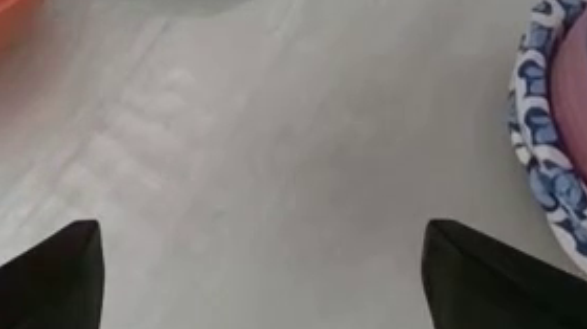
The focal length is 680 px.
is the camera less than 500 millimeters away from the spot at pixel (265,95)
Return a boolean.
True
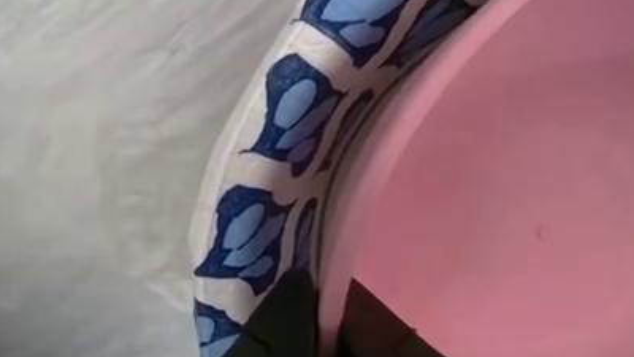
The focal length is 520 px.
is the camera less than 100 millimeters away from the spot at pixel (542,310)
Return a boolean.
False
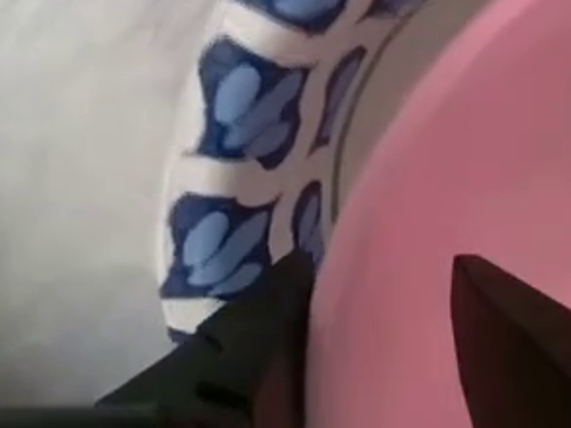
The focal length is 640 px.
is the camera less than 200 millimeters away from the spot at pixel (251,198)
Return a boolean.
True
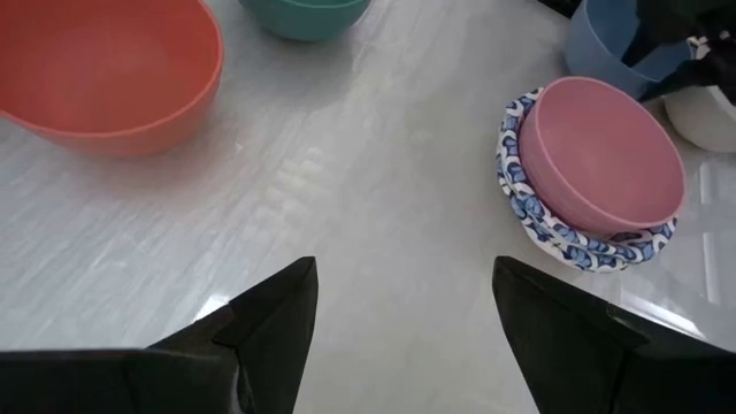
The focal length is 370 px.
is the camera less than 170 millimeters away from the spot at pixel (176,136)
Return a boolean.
False
